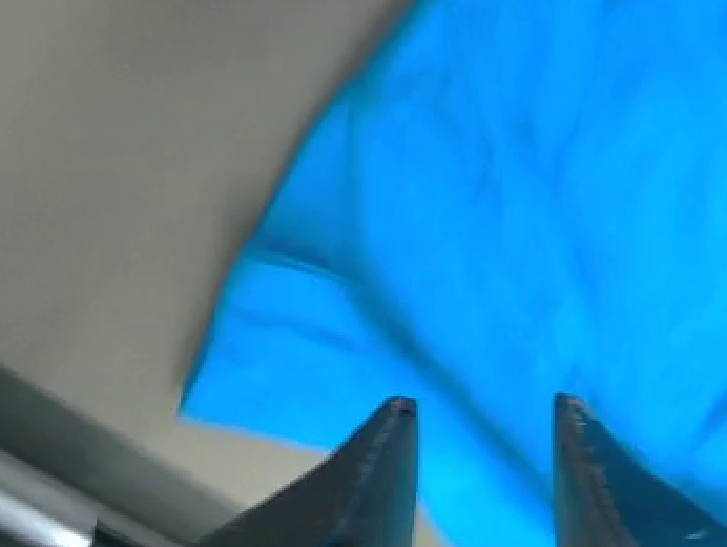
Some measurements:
[request] how far away is the surface at (641,89) from the camera in this shot
[reply] 25.2 centimetres.
[request] Give the 3D distance separating the surface at (507,36) and the surface at (639,392).
[reply] 13.8 centimetres.
[request] The surface at (631,127) from the surface at (131,417), distance?
[reply] 18.7 centimetres.
